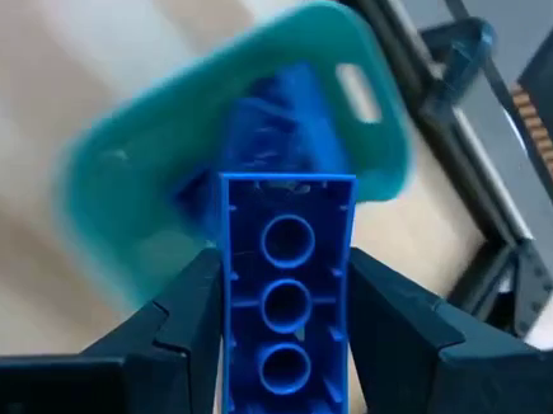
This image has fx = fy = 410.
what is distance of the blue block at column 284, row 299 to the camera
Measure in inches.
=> 4.0 inches
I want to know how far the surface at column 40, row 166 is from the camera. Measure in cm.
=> 18.7 centimeters
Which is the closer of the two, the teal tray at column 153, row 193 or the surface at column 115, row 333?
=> The surface at column 115, row 333
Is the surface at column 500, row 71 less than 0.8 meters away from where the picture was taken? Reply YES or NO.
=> NO
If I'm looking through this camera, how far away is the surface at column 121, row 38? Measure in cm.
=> 19.9 centimeters
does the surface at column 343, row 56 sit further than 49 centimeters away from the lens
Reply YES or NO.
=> NO
